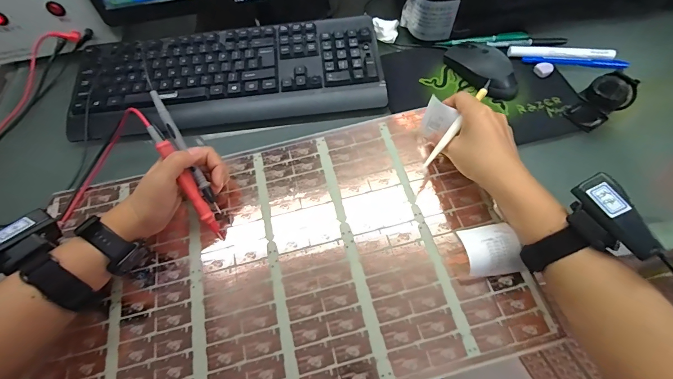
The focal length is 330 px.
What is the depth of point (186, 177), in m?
0.346
